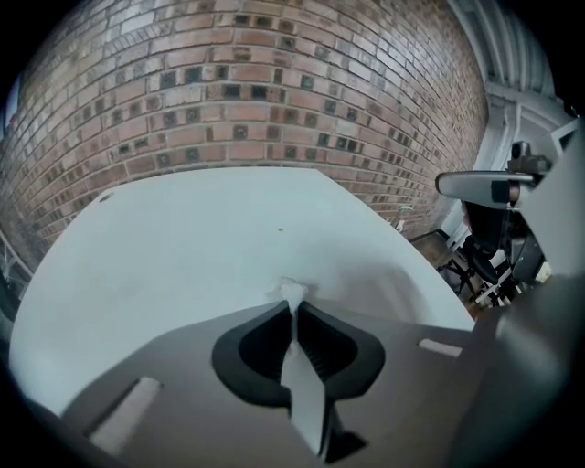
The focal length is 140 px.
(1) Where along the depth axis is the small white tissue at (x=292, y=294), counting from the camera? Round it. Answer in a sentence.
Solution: The distance from the camera to the small white tissue at (x=292, y=294) is 11 cm.
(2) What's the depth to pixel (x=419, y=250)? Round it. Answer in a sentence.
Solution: The camera is separated from pixel (x=419, y=250) by 141 cm.
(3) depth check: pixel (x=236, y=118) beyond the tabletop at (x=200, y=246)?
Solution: Yes.
